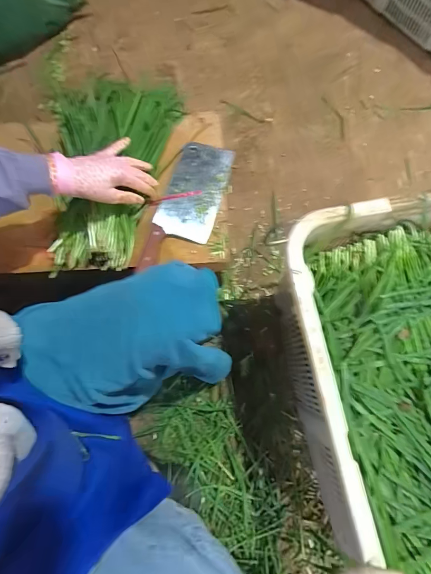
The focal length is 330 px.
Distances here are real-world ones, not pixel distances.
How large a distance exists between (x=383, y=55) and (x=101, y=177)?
3.388 feet

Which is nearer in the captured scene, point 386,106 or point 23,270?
point 23,270

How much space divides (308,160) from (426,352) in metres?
0.622

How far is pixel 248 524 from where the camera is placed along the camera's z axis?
2.332 ft

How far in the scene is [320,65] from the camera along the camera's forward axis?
3.190 ft

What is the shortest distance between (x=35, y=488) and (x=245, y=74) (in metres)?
1.079

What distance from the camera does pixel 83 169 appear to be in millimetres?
461

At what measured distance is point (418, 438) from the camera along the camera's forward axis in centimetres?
51.1

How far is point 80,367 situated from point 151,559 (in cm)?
24.2

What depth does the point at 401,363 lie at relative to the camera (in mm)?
521

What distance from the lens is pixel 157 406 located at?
2.579 feet

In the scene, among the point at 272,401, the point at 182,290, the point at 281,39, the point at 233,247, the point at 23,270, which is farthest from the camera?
the point at 281,39

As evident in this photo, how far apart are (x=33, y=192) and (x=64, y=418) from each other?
30.9 centimetres

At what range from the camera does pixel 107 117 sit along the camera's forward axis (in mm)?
620

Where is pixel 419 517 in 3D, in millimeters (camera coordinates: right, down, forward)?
(283, 320, 460)

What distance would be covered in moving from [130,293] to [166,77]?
2.978 ft

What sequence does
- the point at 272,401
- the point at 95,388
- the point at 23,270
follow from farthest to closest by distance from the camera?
the point at 272,401 → the point at 23,270 → the point at 95,388

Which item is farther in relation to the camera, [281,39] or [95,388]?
[281,39]

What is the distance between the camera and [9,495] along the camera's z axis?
1.278ft

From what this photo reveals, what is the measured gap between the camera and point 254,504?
0.724 m

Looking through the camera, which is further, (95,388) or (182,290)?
(95,388)

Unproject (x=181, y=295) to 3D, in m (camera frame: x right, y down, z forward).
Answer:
(-0.041, 0.010, 0.402)

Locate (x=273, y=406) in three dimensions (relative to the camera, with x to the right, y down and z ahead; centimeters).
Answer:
(13.5, 27.9, 77.6)
